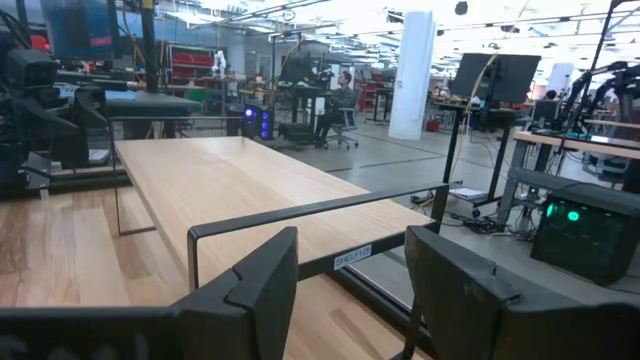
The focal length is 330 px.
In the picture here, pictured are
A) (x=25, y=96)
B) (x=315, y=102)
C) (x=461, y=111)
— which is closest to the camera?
(x=25, y=96)

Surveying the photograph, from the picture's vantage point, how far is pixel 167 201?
0.893ft

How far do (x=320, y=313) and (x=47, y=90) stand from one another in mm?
535

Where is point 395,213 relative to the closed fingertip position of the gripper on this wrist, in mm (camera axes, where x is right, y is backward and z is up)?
(55, -178, -9)

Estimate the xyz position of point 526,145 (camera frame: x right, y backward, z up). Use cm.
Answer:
(159.1, -249.8, 28.2)

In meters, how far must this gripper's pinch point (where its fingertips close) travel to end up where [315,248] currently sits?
0.110

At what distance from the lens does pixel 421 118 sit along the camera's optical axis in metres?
5.092

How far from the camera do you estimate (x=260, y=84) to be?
4.614m

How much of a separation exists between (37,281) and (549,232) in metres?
2.791

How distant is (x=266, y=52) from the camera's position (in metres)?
4.718

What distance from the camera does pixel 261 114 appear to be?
4.315 metres

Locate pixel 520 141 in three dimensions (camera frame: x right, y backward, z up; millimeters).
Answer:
(1528, -2473, 309)

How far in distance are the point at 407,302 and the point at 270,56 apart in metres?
4.870

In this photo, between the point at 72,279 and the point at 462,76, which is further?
the point at 462,76

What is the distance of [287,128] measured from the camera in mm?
4416

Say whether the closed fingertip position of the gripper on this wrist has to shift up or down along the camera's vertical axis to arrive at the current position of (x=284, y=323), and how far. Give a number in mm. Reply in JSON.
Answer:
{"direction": "down", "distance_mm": 18}

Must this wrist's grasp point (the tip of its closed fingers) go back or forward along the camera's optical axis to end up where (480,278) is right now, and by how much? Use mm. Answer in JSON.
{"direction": "back", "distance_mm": 41}

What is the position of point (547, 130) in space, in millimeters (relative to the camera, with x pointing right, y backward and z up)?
(1662, -2363, 377)

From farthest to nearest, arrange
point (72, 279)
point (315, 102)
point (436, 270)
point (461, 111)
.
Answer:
point (315, 102), point (461, 111), point (72, 279), point (436, 270)

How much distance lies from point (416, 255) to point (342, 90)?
4.893 m

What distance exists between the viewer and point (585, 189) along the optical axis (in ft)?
7.204

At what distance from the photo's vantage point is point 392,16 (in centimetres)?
492.1

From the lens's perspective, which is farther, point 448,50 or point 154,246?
point 448,50

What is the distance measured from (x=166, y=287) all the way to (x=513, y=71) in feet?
9.646

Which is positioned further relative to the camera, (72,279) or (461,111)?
(461,111)

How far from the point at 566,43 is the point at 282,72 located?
3987 mm

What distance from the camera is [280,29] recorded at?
4.726 m
